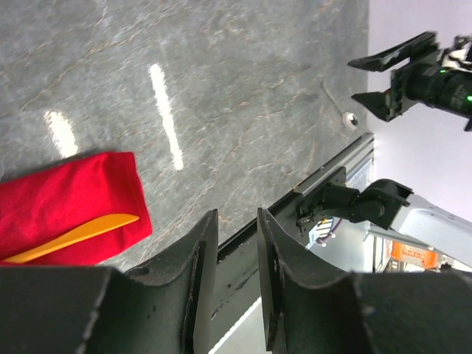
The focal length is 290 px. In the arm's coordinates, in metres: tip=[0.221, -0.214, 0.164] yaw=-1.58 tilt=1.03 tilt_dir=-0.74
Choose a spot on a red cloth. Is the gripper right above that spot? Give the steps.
Red cloth: pixel (46, 203)
Spot straight below the gripper: (116, 181)
Offset right in the image ≈ -0.051 m
Offset up in the image ≈ -0.009 m
Image right, in the arm's axes = (cos(yaw), sin(yaw)) = (cos(-1.58), sin(-1.58)) = (-0.009, -1.000)
Image up, in the arm's axes = (-sin(yaw), cos(yaw)) = (1.000, -0.009)
Move = offset right · image right + offset up · image up = -0.051 · (-0.009, -1.000) + (-0.009) · (1.000, -0.009) = (-0.009, 0.051) m
New position = tip + move = (0.221, -0.214) + (-0.009, 0.051) = (0.212, -0.163) m
Distance to move = √((-0.009)² + 0.051²) = 0.052 m
Lined up (within 0.02 m)? 0.052 ≥ 0.02, so no
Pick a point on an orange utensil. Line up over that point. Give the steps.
Orange utensil: pixel (104, 224)
Spot straight below the gripper: (116, 181)
Offset right in the image ≈ -0.013 m
Offset up in the image ≈ -0.035 m
Image right, in the arm's axes = (cos(yaw), sin(yaw)) = (cos(-1.58), sin(-1.58)) = (-0.009, -1.000)
Image up, in the arm's axes = (-sin(yaw), cos(yaw)) = (1.000, -0.009)
Move = offset right · image right + offset up · image up = -0.013 · (-0.009, -1.000) + (-0.035) · (1.000, -0.009) = (-0.035, 0.013) m
New position = tip + move = (0.221, -0.214) + (-0.035, 0.013) = (0.186, -0.201) m
Distance to move = √((-0.035)² + 0.013²) = 0.037 m
Lined up to begin with (within 0.02 m)? 0.037 ≥ 0.02, so no
